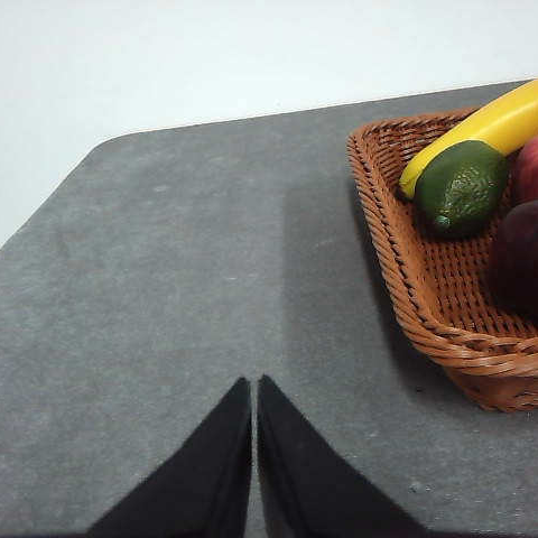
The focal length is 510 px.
> Counting pixel columns from the left edge, does the green fruit near <462, 184> come after the middle column?
yes
> Where should a highlight box go to cover the woven basket near <511, 361>, left or right?
right
